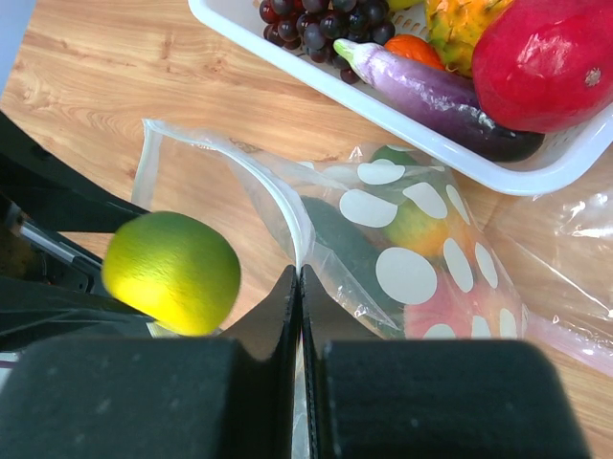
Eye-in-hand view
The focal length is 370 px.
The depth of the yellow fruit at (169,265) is 178 mm.
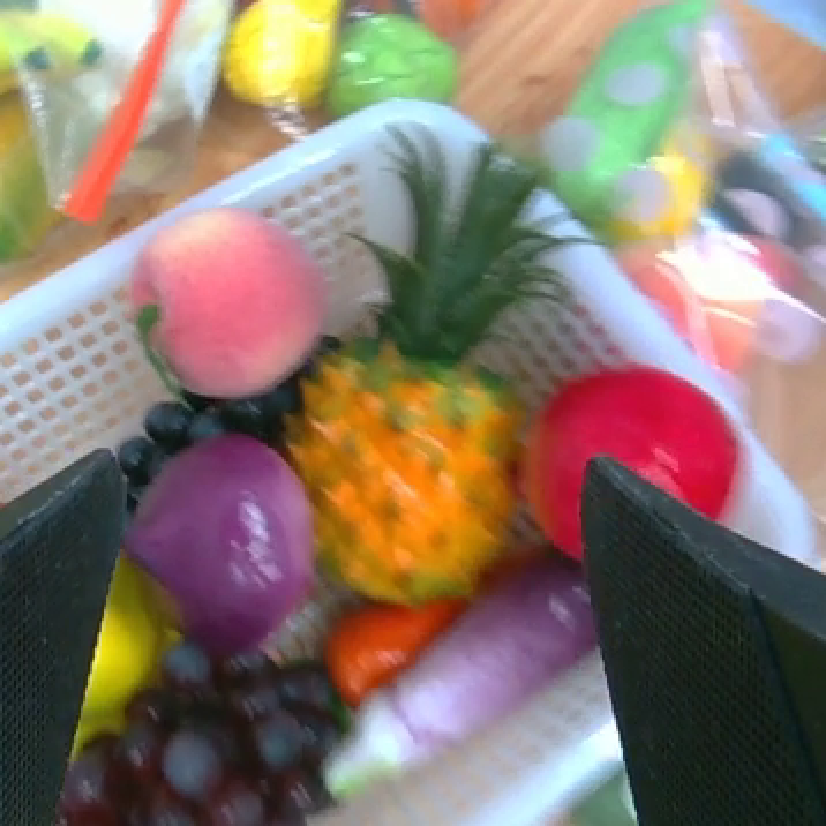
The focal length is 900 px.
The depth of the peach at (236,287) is 329 mm.
